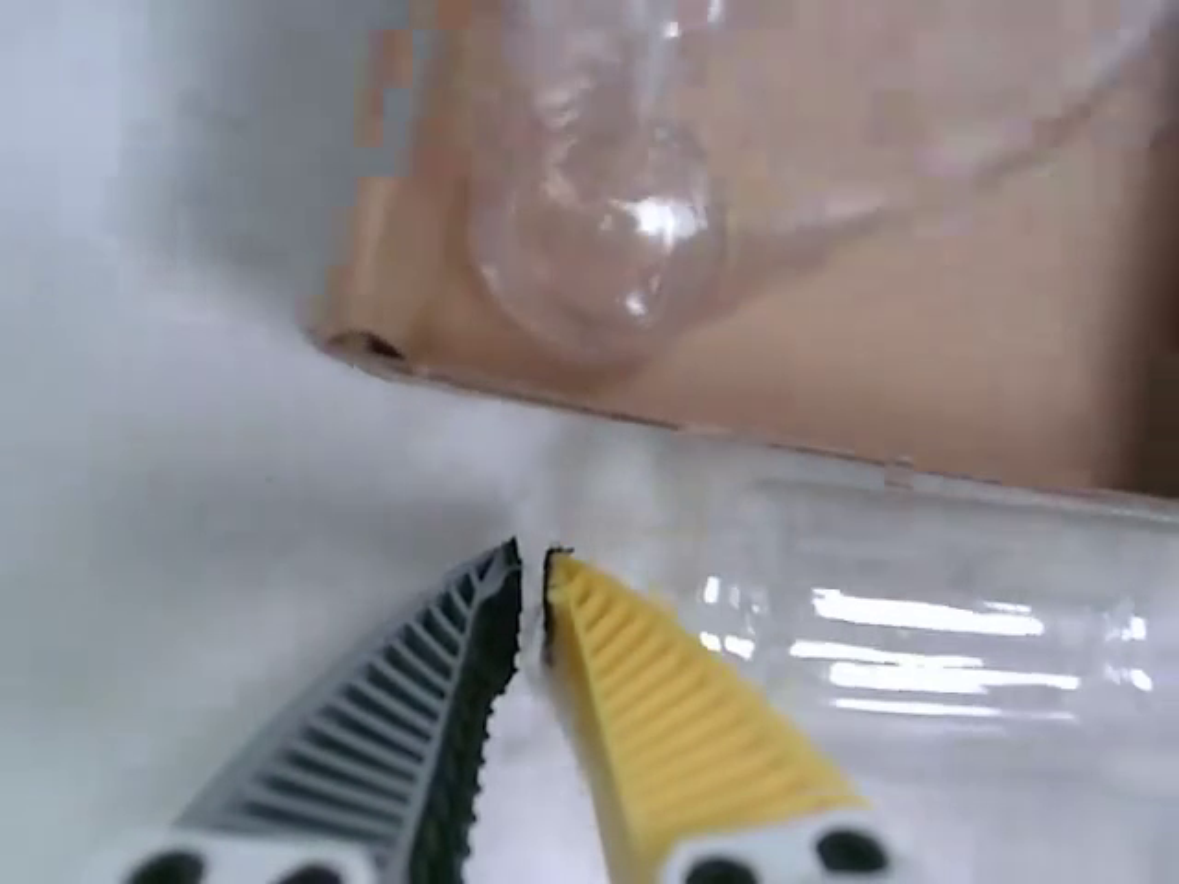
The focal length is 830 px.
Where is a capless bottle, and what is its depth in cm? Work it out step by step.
Pixel: (922, 627)
Edges: (917, 766), (936, 494)
Size in pixels = √((936 − 917)² + (766 − 494)²) = 273 px
Physical size ≈ 5.1 cm
Distance from the camera = focal length × physical size / size in pixels = 830 × 5.1 / 273 = 15.5 cm
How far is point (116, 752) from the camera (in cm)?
13.9
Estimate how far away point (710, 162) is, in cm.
15.8
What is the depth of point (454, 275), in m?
0.154
